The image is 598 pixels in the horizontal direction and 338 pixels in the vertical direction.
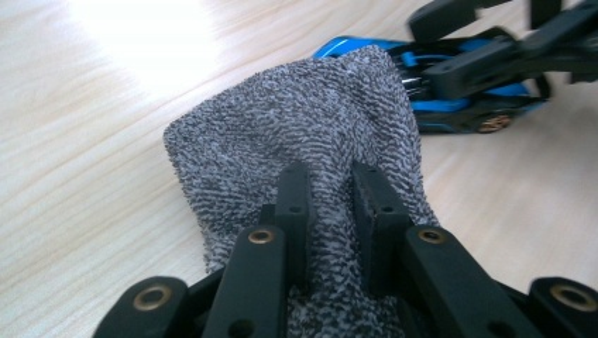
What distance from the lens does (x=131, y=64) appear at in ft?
0.661

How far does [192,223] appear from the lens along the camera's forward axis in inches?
5.98

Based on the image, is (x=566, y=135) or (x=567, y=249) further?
(x=566, y=135)

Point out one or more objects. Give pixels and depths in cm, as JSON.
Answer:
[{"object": "sock", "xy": [296, 119], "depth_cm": 10.0}, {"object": "blue toy car", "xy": [457, 116], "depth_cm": 18.0}]

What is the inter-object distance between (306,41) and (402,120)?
0.155 metres

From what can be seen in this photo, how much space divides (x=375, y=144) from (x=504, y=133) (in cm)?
15.4

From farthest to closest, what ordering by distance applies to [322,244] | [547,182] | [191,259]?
[547,182], [191,259], [322,244]

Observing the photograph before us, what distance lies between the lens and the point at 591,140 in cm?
20.7

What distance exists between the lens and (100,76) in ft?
0.635

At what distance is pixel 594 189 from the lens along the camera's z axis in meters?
0.187

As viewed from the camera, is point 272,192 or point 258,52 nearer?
point 272,192

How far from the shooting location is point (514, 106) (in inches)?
7.01

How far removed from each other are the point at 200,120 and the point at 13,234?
0.111 m

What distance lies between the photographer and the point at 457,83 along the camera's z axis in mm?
162

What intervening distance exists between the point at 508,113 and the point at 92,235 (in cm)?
23.7

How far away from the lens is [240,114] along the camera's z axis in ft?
0.358

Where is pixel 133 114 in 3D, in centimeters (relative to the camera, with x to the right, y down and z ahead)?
(-9.9, -3.3, 18.1)

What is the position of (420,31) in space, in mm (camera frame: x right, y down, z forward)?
(78, -89, 196)
